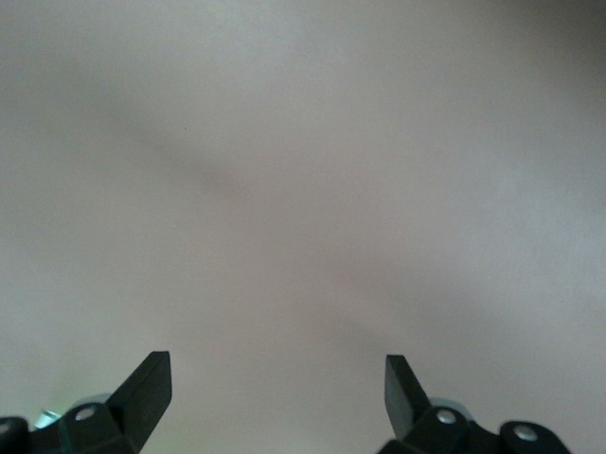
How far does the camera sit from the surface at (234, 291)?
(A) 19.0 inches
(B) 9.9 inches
A

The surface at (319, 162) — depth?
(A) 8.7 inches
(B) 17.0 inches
B

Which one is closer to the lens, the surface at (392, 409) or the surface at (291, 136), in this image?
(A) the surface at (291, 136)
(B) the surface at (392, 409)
B

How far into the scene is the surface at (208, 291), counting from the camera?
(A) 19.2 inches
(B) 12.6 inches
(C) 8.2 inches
A

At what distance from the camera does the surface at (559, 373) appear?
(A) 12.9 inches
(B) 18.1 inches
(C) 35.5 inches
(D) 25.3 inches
B

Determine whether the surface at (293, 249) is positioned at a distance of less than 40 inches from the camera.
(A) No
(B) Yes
B

